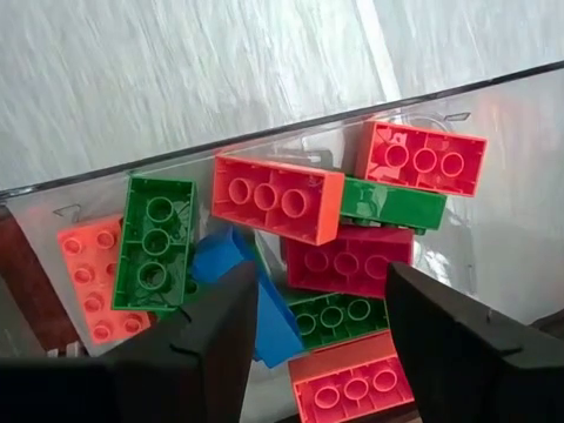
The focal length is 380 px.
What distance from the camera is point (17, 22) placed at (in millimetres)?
197

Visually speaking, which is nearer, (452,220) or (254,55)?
(254,55)

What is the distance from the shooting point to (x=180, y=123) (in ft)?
0.70

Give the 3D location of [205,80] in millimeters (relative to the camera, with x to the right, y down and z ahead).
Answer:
(-42, -72, 210)

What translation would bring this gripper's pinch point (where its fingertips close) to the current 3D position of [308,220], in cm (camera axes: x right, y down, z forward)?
(-0.2, -1.5, 6.5)

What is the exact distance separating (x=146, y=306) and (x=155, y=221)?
0.04m

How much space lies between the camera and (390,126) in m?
0.20

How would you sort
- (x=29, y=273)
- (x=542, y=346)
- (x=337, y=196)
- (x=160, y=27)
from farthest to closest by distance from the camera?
(x=29, y=273)
(x=160, y=27)
(x=337, y=196)
(x=542, y=346)

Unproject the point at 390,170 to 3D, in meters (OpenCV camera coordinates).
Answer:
(0.058, -0.022, 0.203)

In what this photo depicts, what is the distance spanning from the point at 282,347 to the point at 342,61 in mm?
157

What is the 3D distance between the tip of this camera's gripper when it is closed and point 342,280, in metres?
0.09

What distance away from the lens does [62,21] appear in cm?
19.8

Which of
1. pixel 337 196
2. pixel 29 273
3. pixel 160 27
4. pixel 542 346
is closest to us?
pixel 542 346

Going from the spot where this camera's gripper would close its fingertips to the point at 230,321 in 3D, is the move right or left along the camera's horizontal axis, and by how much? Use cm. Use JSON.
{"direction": "left", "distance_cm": 2.3}

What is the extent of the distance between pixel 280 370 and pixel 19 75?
227 mm

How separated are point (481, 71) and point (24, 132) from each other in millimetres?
260

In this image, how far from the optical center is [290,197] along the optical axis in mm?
178

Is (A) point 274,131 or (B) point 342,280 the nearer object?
(B) point 342,280

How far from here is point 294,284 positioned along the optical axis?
204mm

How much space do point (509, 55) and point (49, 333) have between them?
320 mm

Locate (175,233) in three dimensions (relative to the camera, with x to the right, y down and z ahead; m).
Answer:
(-0.054, 0.011, 0.196)

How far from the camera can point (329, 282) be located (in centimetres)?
20.0

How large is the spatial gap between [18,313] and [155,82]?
0.517ft

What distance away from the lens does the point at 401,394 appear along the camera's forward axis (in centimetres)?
20.3

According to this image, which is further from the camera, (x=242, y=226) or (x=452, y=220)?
(x=452, y=220)

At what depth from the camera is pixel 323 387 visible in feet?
0.66

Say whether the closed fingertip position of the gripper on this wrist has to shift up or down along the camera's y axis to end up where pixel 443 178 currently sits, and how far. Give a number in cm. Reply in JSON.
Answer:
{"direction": "up", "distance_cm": 3.7}
